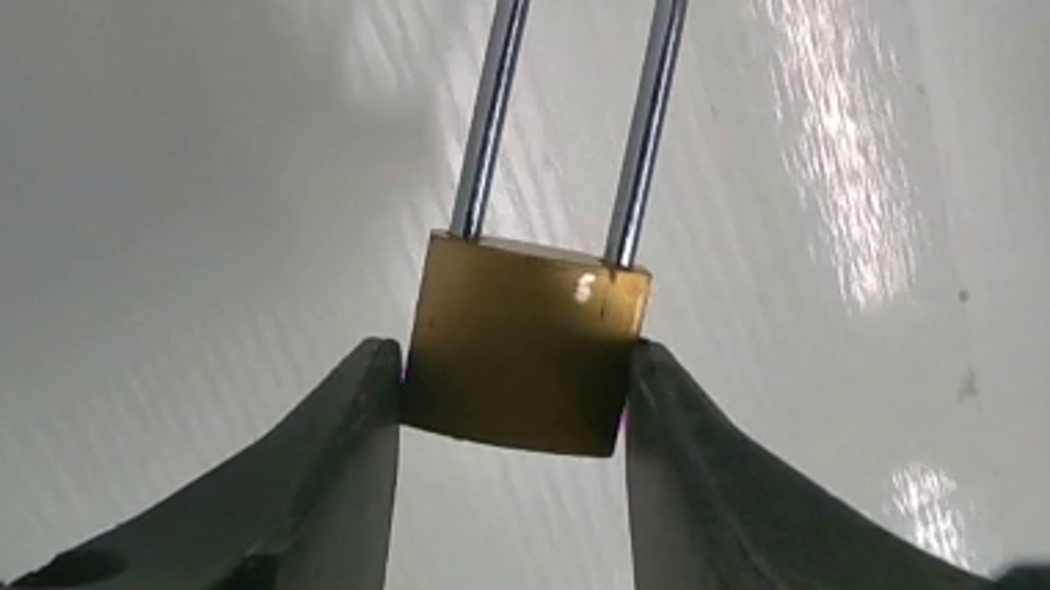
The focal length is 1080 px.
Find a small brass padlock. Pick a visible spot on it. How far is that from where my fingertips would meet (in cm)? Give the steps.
Where the fingertips would meet: pixel (508, 361), depth ~ 14.9 cm
Small brass padlock: pixel (525, 329), depth ~ 14.0 cm
Forward = object depth - fingertip depth = 14.0 - 14.9 = -0.9 cm
Right of the fingertips ~ 0.2 cm
Down from the fingertips ~ -0.5 cm
Straight-line distance = sqrt(forward**2 + right**2 + down**2) = sqrt((-0.9)**2 + 0.2**2 + (-0.5)**2) = 1.0 cm
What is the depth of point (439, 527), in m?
0.220
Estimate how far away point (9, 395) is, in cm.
18.7
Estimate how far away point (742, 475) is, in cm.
9.5
